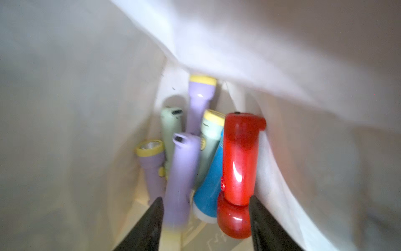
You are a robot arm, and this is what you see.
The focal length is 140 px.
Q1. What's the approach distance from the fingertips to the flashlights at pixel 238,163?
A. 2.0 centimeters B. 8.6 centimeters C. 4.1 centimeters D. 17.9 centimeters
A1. C

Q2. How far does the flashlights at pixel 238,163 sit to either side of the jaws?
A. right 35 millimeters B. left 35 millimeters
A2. A

